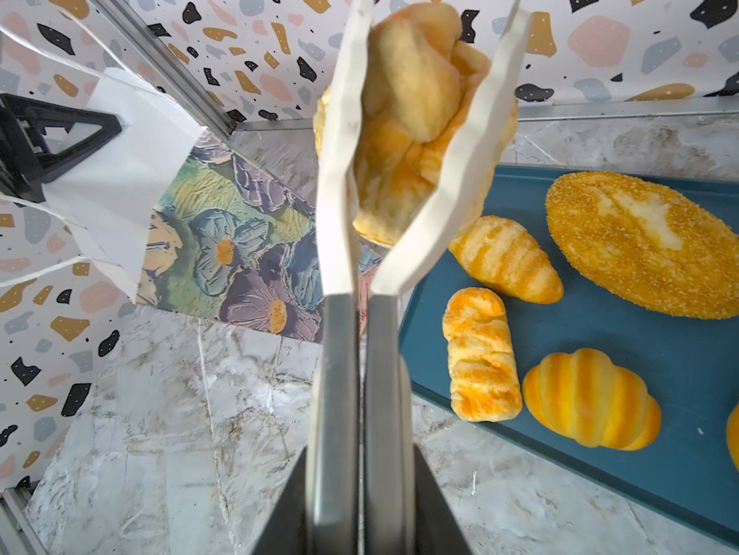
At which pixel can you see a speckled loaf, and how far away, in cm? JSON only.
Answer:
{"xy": [644, 253], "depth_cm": 28.7}

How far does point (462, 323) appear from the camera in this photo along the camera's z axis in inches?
13.22

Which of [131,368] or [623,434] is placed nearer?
[623,434]

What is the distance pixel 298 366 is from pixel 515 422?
0.825 ft

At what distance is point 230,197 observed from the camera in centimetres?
23.8

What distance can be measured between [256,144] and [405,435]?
716 millimetres

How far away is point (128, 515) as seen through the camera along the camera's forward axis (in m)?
0.47

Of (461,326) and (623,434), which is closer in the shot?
(623,434)

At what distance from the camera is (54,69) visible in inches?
21.17

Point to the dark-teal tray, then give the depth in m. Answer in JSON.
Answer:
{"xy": [683, 364], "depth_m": 0.296}

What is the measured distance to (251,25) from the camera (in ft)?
1.74

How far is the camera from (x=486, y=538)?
1.014ft

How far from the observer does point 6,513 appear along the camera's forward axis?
567 millimetres

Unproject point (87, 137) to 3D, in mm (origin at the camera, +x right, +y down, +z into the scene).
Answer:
(-252, -118, 307)

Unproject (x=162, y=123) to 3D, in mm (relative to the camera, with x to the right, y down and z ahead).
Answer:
(-208, -144, 345)

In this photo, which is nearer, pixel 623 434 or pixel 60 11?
pixel 623 434

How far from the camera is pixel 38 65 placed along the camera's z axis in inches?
20.53

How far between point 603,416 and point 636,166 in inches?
10.10

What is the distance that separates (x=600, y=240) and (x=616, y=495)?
0.619 ft
